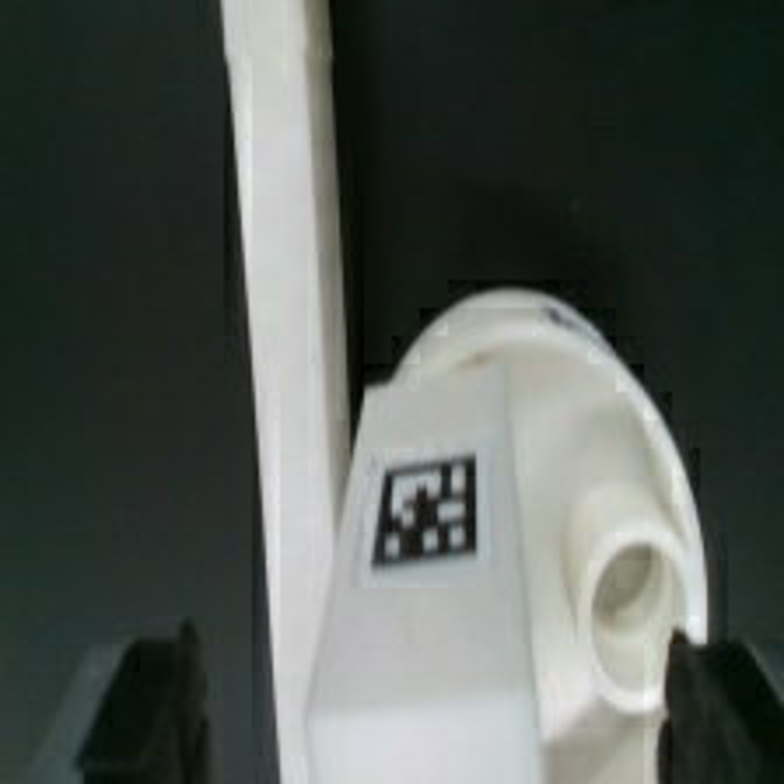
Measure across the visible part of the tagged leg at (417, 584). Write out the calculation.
Actual size ≈ 3.4 cm
Endpoints: (332, 594), (524, 573)
Size in the image = sqrt((524 - 332)^2 + (594 - 573)^2) = 193 px
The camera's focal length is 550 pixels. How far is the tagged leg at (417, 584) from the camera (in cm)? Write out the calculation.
Distance = focal length * actual size / size in the image = 550 * 3.4 / 193 = 9.7 cm
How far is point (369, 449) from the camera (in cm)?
12.5
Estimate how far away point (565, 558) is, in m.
0.167
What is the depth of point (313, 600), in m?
0.162
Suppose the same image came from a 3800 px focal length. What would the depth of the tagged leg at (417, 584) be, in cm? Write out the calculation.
Distance = focal length * actual size / size in the image = 3800 * 3.4 / 193 = 66.9 cm
